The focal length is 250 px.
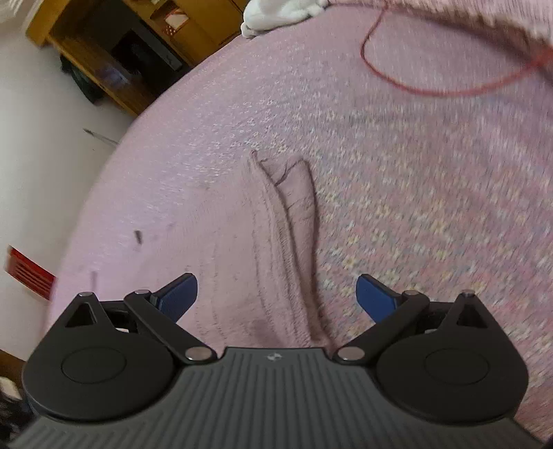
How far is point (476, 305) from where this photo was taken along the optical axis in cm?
6.9

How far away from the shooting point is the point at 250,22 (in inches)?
30.45

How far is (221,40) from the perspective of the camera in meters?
2.108

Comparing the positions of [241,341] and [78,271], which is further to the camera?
[78,271]

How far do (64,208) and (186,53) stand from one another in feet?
6.486

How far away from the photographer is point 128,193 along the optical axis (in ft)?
2.058

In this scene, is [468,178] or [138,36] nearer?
[468,178]

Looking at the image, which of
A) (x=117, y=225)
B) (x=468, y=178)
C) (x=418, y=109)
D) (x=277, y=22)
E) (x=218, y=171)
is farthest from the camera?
(x=277, y=22)

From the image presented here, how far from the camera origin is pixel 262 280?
235 millimetres

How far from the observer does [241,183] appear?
0.335m

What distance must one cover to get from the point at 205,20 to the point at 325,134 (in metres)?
2.517

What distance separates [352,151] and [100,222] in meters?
0.751

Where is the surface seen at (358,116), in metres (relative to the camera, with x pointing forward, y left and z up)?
(0.283, -0.099, 0.120)

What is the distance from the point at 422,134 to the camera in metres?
0.220

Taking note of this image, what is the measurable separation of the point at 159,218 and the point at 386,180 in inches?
14.89

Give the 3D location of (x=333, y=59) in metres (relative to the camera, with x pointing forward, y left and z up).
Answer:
(0.391, -0.103, 0.278)

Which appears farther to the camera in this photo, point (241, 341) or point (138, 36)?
point (138, 36)

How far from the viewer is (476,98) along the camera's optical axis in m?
0.197

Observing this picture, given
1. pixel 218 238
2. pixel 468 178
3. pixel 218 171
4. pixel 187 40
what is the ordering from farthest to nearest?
pixel 187 40, pixel 218 171, pixel 218 238, pixel 468 178

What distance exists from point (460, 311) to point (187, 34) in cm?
289.1

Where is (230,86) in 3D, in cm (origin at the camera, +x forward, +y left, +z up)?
(60.6, 11.7, 33.8)

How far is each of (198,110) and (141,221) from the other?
35.0 cm

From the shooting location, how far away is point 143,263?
388 mm
